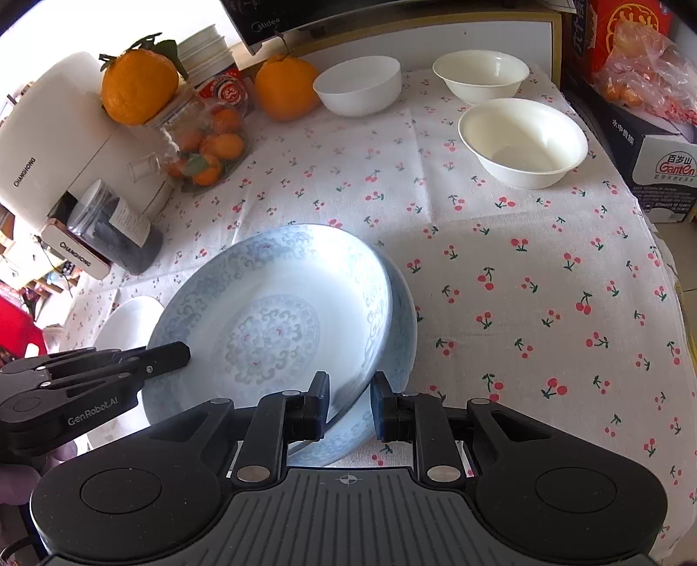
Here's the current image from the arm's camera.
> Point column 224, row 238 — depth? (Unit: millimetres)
Depth: 327 millimetres.
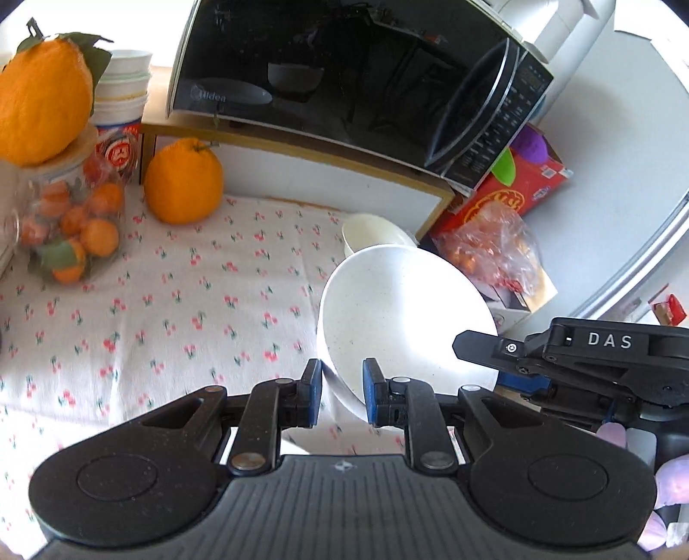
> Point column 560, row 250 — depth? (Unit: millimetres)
Depth: 681 millimetres.
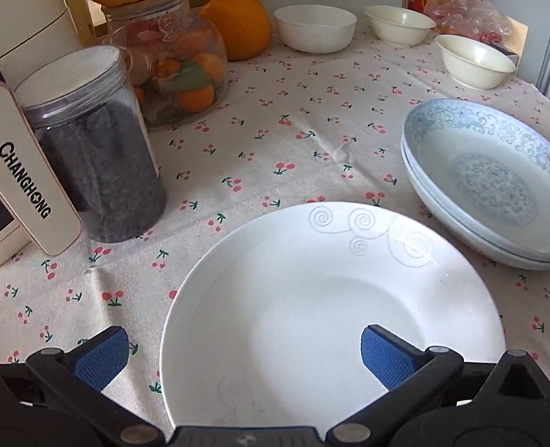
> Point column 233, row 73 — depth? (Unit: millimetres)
Depth: 401 millimetres.
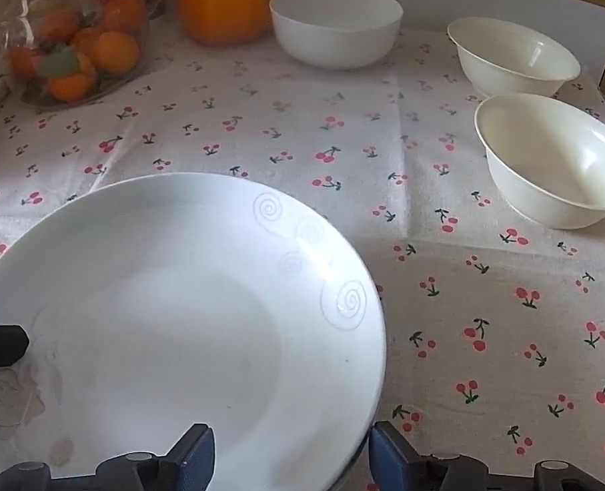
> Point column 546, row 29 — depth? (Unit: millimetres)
Depth: 469 millimetres.
